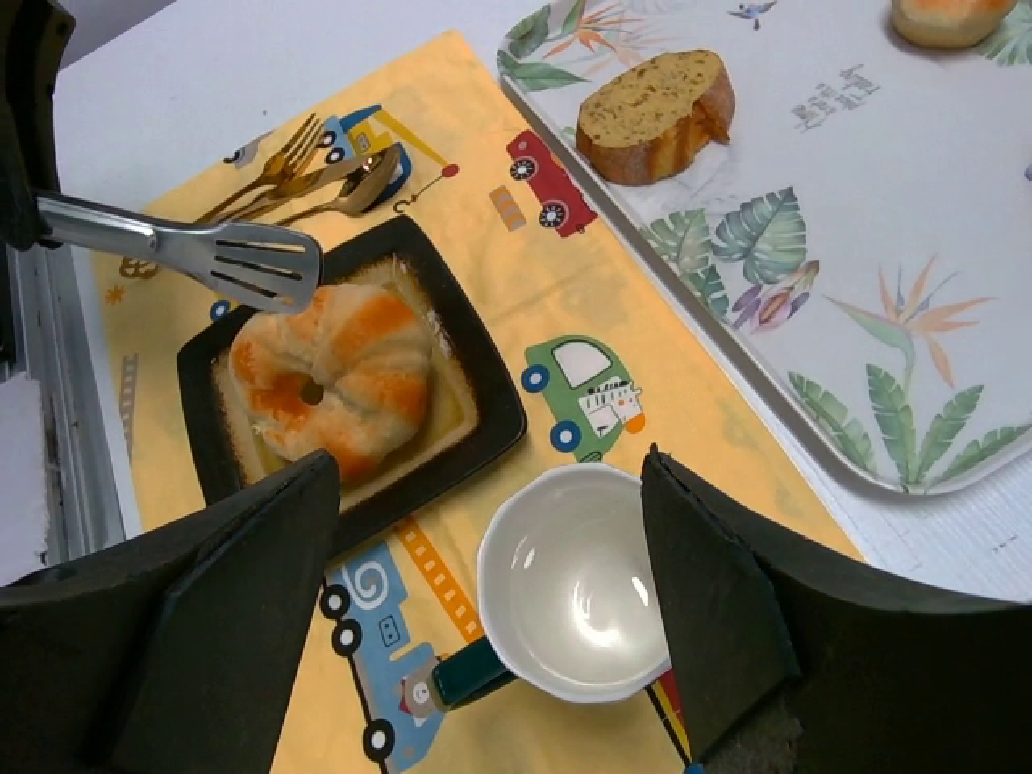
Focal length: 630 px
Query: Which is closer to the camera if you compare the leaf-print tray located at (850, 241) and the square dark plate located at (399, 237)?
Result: leaf-print tray
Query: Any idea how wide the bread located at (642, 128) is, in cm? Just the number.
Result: 10.4
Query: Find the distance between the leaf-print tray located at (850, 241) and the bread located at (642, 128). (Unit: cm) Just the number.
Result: 14.7
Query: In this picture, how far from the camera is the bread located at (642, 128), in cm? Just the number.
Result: 40.9
